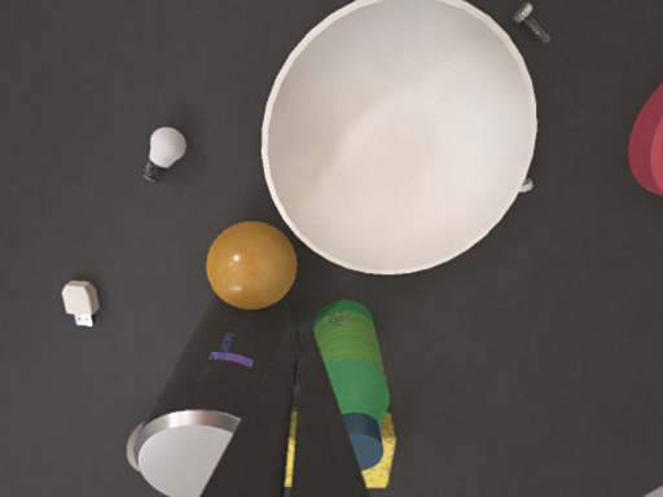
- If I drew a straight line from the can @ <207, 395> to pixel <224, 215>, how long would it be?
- 12.2 cm
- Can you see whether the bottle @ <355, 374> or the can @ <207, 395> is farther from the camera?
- the bottle
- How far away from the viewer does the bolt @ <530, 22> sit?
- 19.3 cm
